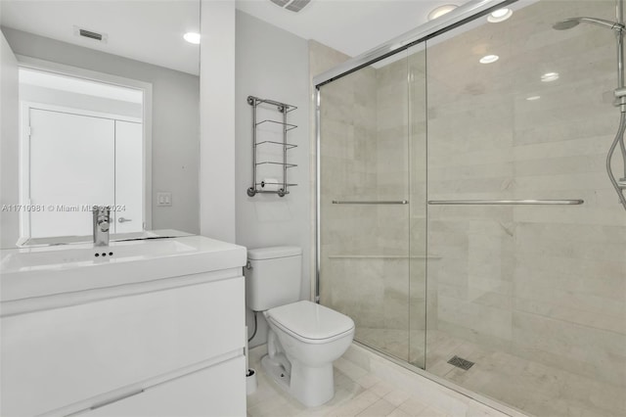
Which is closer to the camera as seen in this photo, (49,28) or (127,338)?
(127,338)

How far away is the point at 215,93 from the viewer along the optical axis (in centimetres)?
167

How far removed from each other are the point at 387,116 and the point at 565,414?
1.84 meters

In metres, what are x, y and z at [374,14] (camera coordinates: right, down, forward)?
(0.40, -1.27, 1.96)

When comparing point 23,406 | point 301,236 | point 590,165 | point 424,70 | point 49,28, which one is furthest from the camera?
point 301,236

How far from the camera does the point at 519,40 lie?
1647 mm

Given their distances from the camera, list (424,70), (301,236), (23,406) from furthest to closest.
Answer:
(301,236)
(424,70)
(23,406)

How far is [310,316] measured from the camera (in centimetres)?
162

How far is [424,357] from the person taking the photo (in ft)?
5.54

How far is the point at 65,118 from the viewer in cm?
123

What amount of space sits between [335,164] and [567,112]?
136 cm

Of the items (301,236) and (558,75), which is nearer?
(558,75)

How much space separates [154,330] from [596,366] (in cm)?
206

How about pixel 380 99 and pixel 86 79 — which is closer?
pixel 86 79

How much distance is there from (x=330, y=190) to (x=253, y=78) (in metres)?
0.93

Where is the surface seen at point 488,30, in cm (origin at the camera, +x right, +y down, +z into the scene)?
(96, -97, 164)

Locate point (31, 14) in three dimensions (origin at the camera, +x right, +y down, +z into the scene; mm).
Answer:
(-1130, -780, 1204)

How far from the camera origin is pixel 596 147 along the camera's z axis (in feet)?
4.86

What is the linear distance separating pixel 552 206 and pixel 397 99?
1088 millimetres

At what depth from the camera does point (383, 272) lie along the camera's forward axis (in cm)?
207

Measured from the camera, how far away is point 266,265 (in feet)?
5.87

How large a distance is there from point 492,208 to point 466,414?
111 centimetres

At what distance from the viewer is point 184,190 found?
5.17 ft
